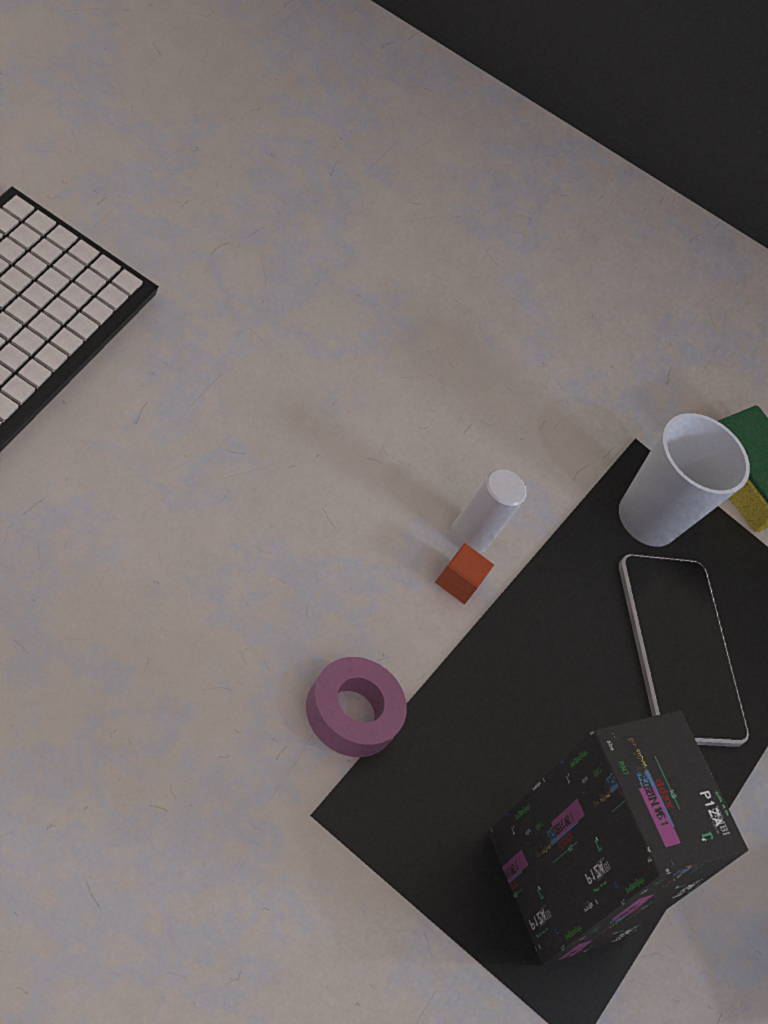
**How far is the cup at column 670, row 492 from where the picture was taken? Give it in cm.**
116.7 cm

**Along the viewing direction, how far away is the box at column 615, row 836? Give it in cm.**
91.6 cm

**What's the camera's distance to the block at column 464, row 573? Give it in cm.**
111.6 cm

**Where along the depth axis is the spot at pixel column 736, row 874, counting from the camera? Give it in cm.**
109.2 cm

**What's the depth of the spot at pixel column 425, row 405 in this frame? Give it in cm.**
122.4 cm

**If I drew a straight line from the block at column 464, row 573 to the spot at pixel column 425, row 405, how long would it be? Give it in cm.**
16.6 cm

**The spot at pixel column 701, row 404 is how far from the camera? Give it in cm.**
133.4 cm

